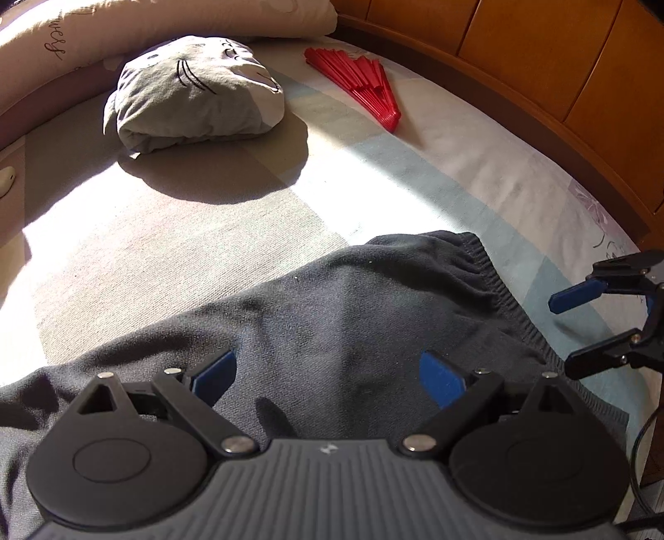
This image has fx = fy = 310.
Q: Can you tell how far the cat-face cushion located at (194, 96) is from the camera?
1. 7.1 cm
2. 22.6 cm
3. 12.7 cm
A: 2
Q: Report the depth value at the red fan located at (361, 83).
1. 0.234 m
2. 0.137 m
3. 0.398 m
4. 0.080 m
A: 3
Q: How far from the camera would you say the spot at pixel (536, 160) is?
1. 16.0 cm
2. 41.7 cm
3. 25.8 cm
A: 2
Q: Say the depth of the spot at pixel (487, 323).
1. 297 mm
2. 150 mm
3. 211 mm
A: 3
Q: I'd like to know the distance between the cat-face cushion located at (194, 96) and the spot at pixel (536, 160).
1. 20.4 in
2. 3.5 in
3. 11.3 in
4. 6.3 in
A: 1
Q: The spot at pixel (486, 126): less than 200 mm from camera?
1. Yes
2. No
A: 2
